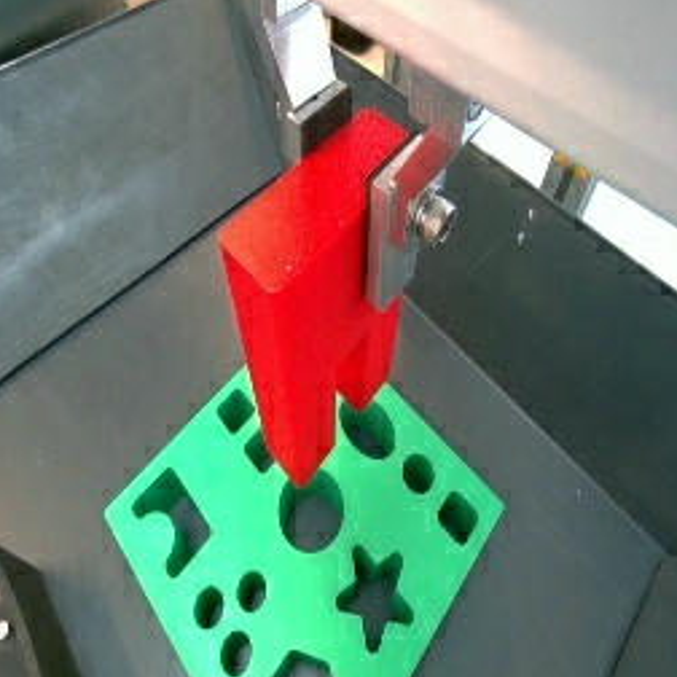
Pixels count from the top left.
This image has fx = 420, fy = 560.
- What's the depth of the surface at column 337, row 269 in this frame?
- The z-distance from the camera to the surface at column 337, row 269 is 125 mm.
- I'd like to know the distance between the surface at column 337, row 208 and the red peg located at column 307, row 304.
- Measured point to point, the surface at column 337, row 208 and the red peg located at column 307, row 304 are 23 mm apart.
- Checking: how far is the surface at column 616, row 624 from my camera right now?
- The surface at column 616, row 624 is at a depth of 347 mm.
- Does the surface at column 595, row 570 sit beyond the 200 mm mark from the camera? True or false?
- True.
